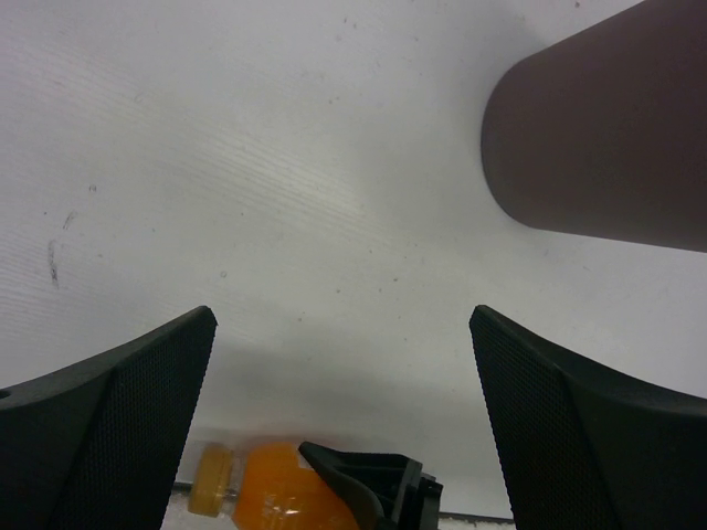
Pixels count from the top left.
Compute the depth of point <605, 161> in camera coordinates. Tell me briefly. It's 26.6 centimetres away.
How far off is point <147, 109> from the dark brown bin at pixel <602, 133>? Tell me briefly. Estimated: 27.9 centimetres.
Figure out whether point <667, 65> or the dark brown bin at pixel <602, 133> is nearer the camera. Tell me briefly. Point <667, 65> is in front.
Which has the lower depth value, point <252, 271> or point <147, 109>? Tell me briefly. It looks like point <147, 109> is nearer.
What distance is there between point <81, 110> and point <140, 296>? Tell me briefly. Close to 11.4 centimetres.
Point <140, 296> is how far from the camera? Tell me briefly. Depth: 27.1 centimetres.
If you stretched a string from point <252, 271> straight to point <545, 29>, how long would it be? Tell me briefly. 33.5 centimetres or so.
Estimate the true distance between point <667, 65> and point <605, 161>. Tell me briefly. I get 5.9 centimetres.
